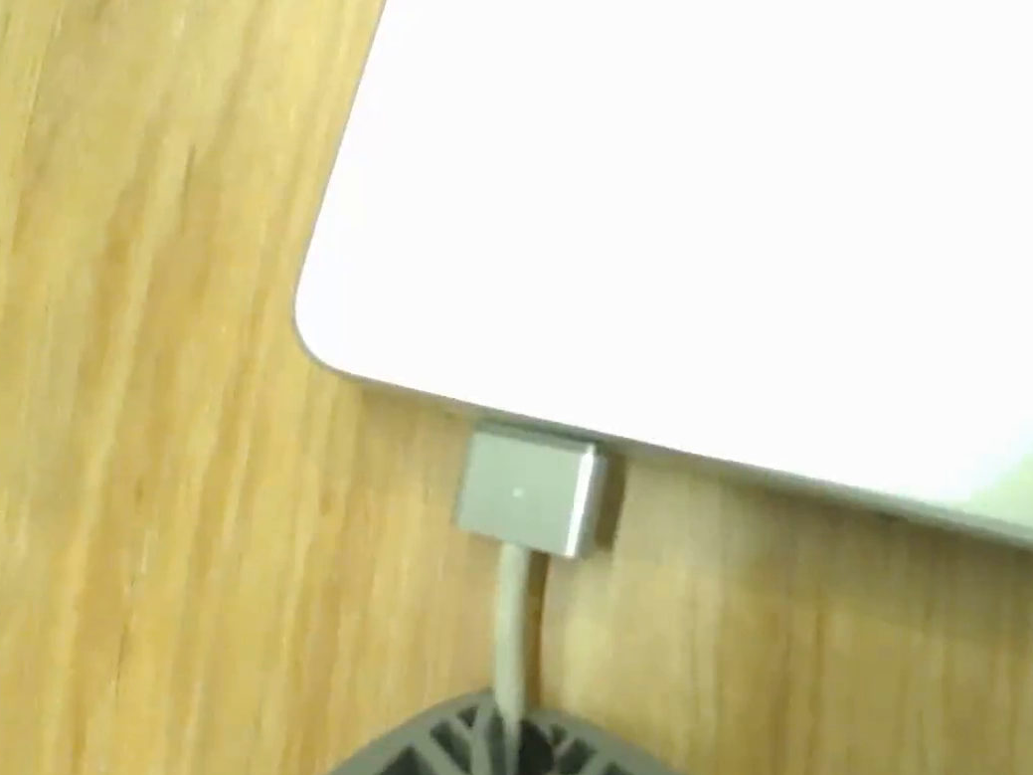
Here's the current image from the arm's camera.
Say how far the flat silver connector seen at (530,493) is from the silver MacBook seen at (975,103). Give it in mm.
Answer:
67 mm.
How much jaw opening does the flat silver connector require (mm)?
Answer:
17 mm.
